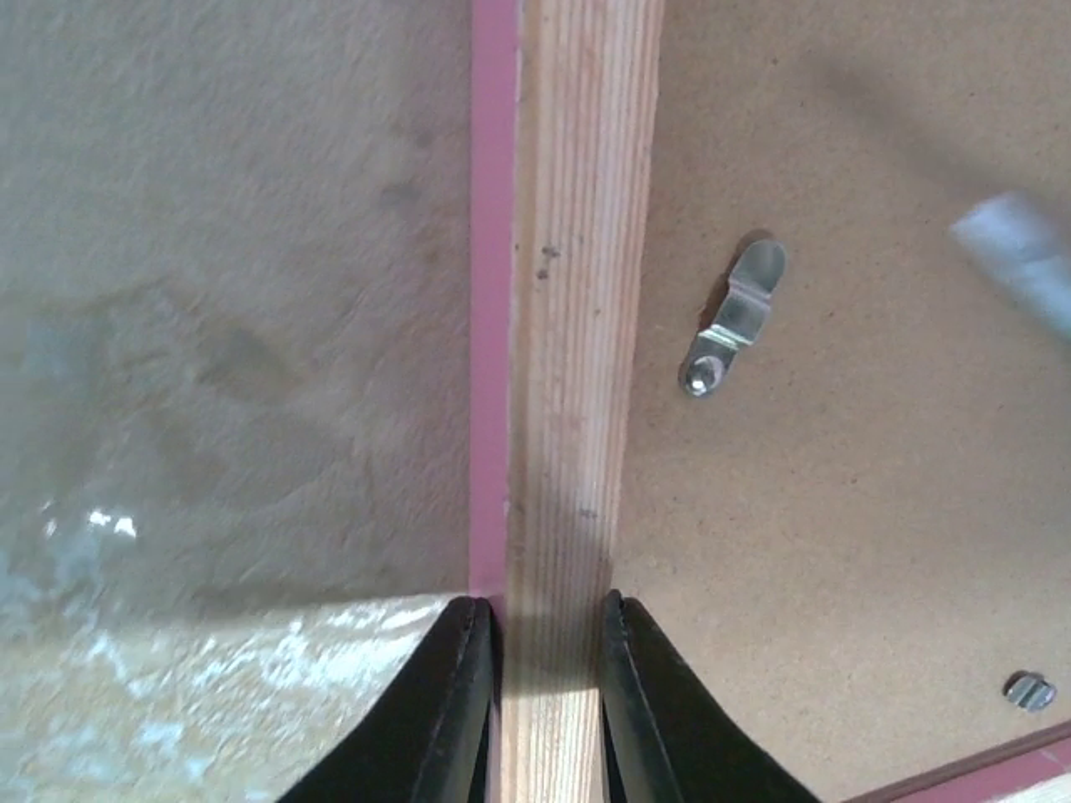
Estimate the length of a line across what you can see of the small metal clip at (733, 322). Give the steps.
Physical span: about 2.5 cm
Edges: (694, 397), (777, 242)
Span in pixels = sqrt((777 - 694)^2 + (397 - 242)^2) = 176 px
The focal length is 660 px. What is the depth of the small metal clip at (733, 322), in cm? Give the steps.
Distance = focal length * physical span / span in pixels = 660 * 2.5 / 176 = 9.4 cm
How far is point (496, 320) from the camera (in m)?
0.081
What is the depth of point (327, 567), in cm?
9.7
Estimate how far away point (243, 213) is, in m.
0.077
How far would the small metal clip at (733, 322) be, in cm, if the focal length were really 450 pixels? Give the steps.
Distance = focal length * physical span / span in pixels = 450 * 2.5 / 176 = 6.4 cm
